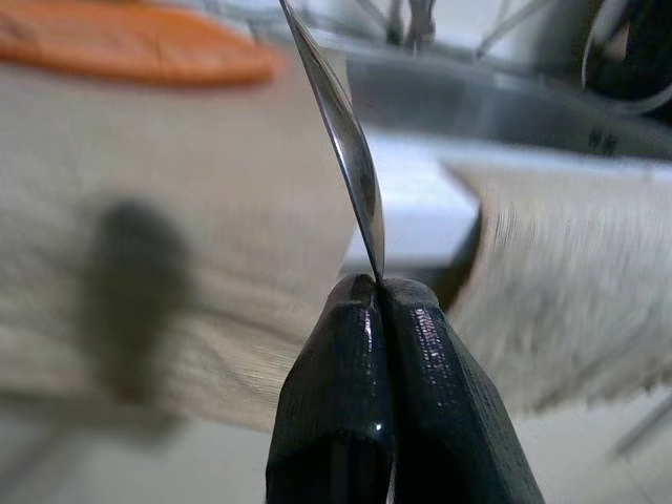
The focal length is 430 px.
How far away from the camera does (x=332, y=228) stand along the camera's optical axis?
18.8 centimetres

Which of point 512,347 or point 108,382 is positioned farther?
point 512,347

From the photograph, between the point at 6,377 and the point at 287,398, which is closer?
the point at 287,398

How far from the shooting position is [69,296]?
0.158 m

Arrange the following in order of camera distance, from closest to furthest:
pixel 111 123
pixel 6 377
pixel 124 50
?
pixel 6 377 → pixel 111 123 → pixel 124 50

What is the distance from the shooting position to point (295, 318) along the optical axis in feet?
0.586

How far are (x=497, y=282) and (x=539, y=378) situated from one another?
176 millimetres

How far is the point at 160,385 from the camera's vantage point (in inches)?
6.99

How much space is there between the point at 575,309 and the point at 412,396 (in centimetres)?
28.4

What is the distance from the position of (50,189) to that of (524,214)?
228 mm

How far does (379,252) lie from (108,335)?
0.126 metres

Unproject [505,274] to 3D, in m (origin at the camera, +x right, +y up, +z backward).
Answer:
(0.098, -0.014, -0.248)

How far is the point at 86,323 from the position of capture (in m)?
0.162

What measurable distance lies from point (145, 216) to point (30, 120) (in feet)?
0.308

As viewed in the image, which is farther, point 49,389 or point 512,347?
point 512,347

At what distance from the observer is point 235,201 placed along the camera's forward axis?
17.7 cm

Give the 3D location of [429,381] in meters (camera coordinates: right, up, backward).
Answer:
(0.013, -0.019, -0.062)

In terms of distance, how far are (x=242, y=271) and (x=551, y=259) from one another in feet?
0.612

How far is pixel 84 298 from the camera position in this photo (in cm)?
15.9

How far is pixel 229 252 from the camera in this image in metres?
0.170

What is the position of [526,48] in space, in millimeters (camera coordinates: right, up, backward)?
(375, 404, -840)

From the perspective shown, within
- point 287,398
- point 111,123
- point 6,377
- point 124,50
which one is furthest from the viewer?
point 124,50

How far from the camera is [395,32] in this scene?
2.284ft
